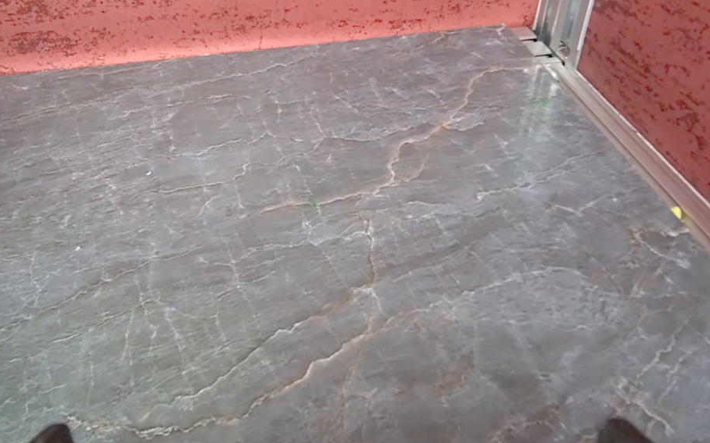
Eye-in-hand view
Q1. Not the pixel distance, the real one: how far is pixel (13, 352) from pixel (648, 173)? No need to be exact. Tell me briefly.
A1. The real-world distance between pixel (13, 352) and pixel (648, 173) is approximately 34 centimetres.

Q2. At what distance from the camera does pixel (509, 337) appear? No need to be exact. Tell me briefly.
A2. Seen from the camera, pixel (509, 337) lies at a depth of 24 centimetres.

Q3. Compute the depth of pixel (535, 241) in camera coordinates. No need to be exact. Tell me briefly.
A3. Pixel (535, 241) lies at roughly 28 centimetres from the camera.

Q4. Is pixel (597, 411) less than 17 centimetres out from the lens?
A4. no

